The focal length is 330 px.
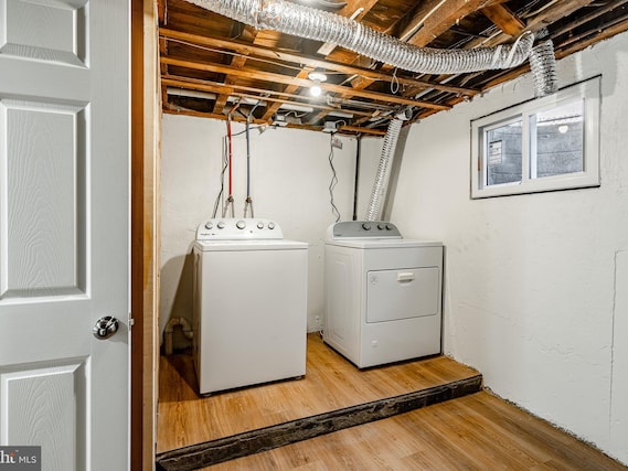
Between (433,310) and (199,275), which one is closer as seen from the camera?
(199,275)

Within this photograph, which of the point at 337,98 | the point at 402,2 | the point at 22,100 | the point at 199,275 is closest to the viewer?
the point at 22,100

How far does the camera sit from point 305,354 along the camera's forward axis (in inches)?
90.2

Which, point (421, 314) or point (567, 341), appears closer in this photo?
point (567, 341)

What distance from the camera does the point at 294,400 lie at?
203 cm

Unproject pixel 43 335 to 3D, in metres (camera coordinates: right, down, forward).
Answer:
(-0.84, 0.31, 1.05)

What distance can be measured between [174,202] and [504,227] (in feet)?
8.32

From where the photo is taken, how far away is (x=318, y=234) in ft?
11.0

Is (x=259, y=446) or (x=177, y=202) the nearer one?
(x=259, y=446)

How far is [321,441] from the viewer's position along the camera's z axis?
6.07 feet

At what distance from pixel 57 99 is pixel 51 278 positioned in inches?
22.1

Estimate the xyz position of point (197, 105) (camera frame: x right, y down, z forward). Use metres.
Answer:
(-1.01, -1.12, 2.89)

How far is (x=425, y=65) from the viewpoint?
1.69 meters

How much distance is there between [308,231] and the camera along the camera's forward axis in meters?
3.31

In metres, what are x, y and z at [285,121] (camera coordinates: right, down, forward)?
(-0.26, -1.03, 3.05)

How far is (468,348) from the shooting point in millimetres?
2498

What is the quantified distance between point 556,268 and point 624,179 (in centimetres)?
56

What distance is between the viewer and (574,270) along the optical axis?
1.82m

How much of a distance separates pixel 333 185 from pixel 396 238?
839 mm

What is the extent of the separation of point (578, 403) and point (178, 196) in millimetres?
3053

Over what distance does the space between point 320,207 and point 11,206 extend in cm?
254

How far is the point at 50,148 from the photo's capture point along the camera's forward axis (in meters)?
1.05

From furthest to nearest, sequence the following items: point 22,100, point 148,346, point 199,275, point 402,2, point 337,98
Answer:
point 337,98 → point 199,275 → point 402,2 → point 148,346 → point 22,100
